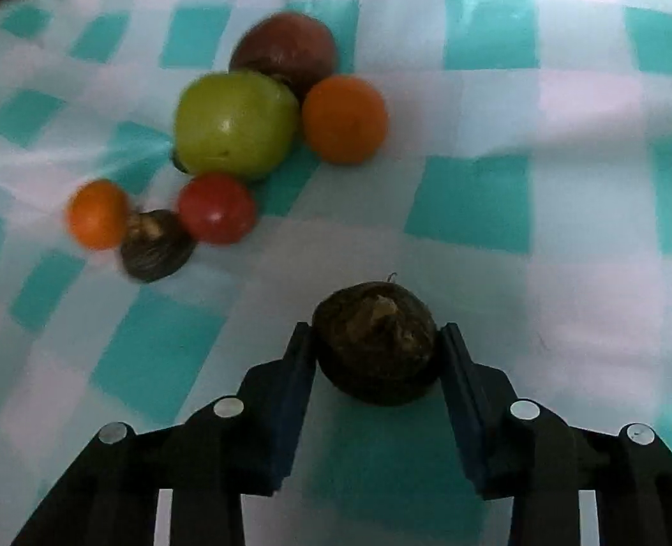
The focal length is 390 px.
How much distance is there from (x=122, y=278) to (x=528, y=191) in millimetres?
206

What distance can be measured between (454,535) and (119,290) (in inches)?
7.19

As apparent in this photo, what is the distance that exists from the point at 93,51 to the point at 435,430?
383mm

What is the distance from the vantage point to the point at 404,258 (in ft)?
0.525

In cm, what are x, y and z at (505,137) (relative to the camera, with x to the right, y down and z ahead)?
(8.4, -6.7, 17.5)

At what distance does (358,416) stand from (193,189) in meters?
0.120

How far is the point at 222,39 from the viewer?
0.249 metres

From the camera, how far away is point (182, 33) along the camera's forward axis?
0.832 feet

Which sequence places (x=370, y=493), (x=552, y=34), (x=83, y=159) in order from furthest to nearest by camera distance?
(x=83, y=159) > (x=552, y=34) > (x=370, y=493)

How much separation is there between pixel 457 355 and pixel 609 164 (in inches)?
4.34

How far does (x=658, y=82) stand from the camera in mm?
130

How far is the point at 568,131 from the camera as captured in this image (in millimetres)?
155

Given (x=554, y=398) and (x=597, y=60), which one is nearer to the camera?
(x=554, y=398)

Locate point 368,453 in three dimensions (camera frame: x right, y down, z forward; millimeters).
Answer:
(9, 59, 117)

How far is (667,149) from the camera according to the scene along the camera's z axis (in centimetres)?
11.3

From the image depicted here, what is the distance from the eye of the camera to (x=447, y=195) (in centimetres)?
17.6

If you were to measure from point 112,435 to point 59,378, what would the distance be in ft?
0.407

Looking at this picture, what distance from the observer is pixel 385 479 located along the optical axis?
0.364 ft

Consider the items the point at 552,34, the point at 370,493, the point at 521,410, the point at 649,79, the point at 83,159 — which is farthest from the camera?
the point at 83,159

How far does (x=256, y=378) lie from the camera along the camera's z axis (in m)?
0.096

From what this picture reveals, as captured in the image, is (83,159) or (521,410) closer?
(521,410)

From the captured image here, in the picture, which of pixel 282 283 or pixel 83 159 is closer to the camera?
pixel 282 283

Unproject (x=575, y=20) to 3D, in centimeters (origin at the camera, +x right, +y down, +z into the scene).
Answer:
(13.4, -14.3, 15.7)
